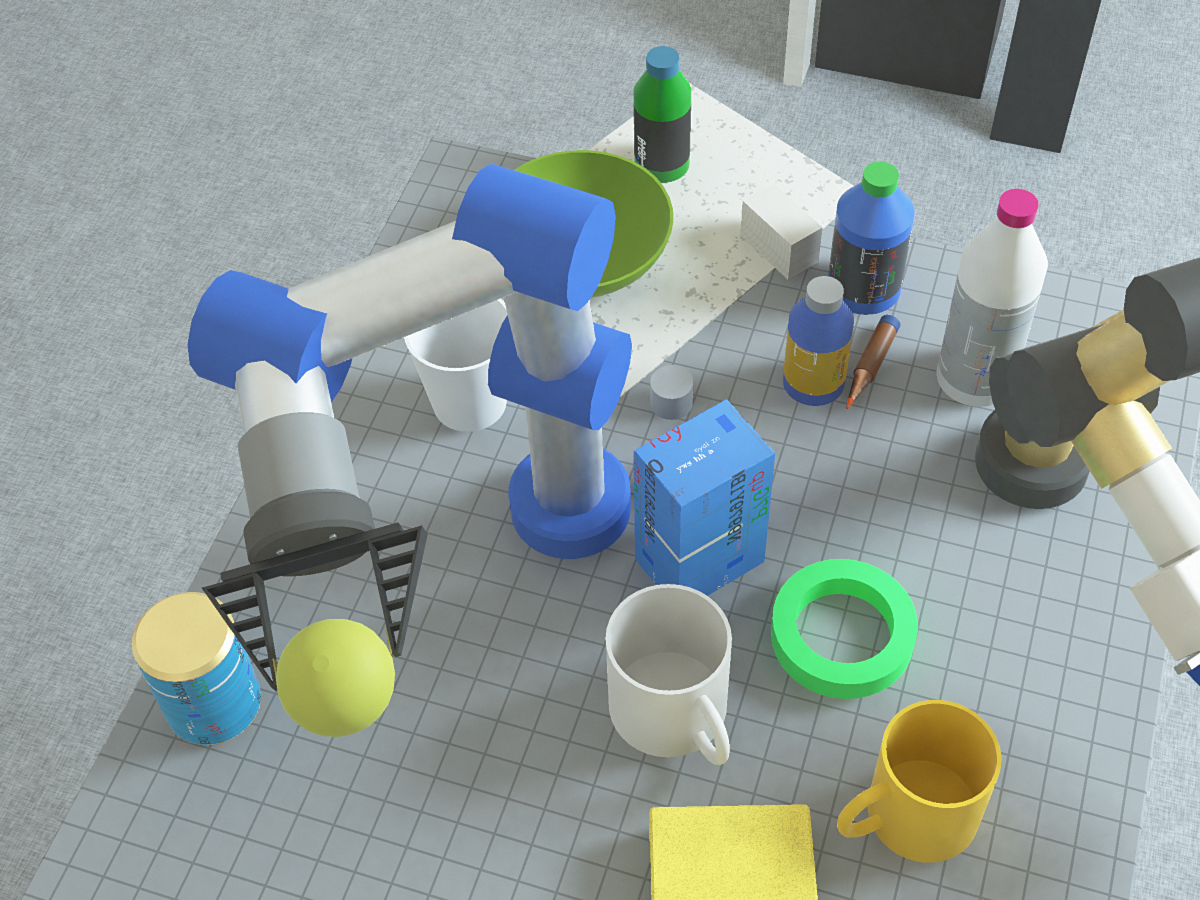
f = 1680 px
Looking at the box seen at <703, 501> and the cylinder seen at <671, 392>, what sits nearer the lens is the box.
The block seen at <781, 231> lies at roughly 1.51 metres from the camera.
From where the picture was taken, the point at <659, 427> is about 1.44 metres away.
In this image, the depth of the point at <731, 493> is roughly 1.24 metres.
The additional distance from the camera to the point at <246, 226>, beyond the point at <374, 733>, is 1.55 metres.
The actual distance between the cylinder seen at <671, 392> and the box seen at <703, 501> is close to 0.22 metres.
In this image, the depth of the point at <628, 517> is roughly 1.38 metres.
